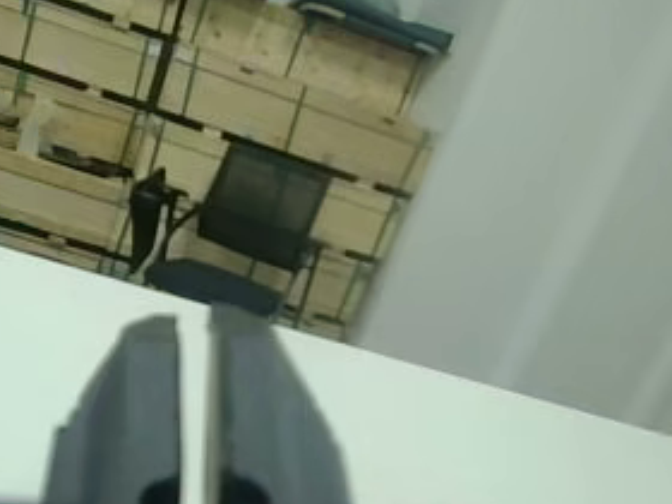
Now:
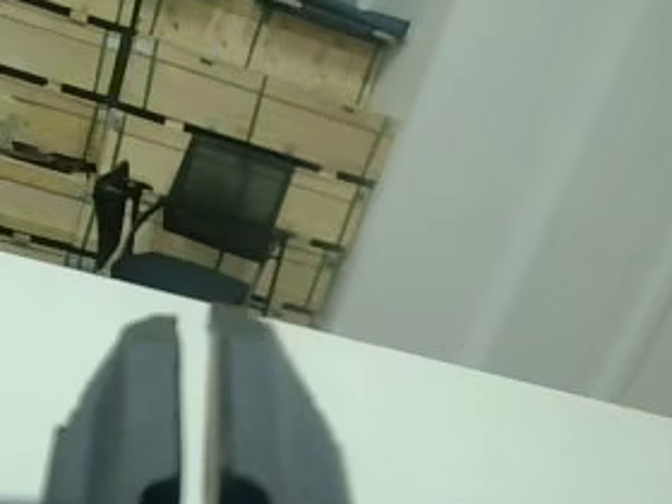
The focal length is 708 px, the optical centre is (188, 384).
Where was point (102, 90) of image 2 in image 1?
[141, 96]
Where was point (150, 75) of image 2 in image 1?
[189, 82]
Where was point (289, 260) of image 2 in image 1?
[322, 270]
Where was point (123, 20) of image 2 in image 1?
[165, 27]
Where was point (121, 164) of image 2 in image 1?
[158, 170]
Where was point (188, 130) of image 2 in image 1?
[226, 138]
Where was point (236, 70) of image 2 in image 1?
[276, 79]
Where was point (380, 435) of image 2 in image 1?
[413, 455]
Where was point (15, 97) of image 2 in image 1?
[56, 101]
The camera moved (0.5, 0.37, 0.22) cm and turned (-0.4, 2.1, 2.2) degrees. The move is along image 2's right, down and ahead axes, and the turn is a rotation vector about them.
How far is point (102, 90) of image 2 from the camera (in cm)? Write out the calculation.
Same point in image 1: (141, 96)
Lens distortion: small
With the camera's turn undone = (141, 96) rotated by (0.4, -2.1, -2.2) degrees = (103, 92)
Parallax in y = 92 - 90 = 2 px, too small to triangulate
Estimated depth: about 245.9 cm
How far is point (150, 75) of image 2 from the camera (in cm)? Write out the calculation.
Same point in image 1: (189, 82)
Lens distortion: small
With the camera's turn undone = (189, 82) rotated by (0.4, -2.1, -2.2) degrees = (151, 77)
Parallax in y = 77 - 75 = 2 px, too small to triangulate
Estimated depth: about 246.8 cm
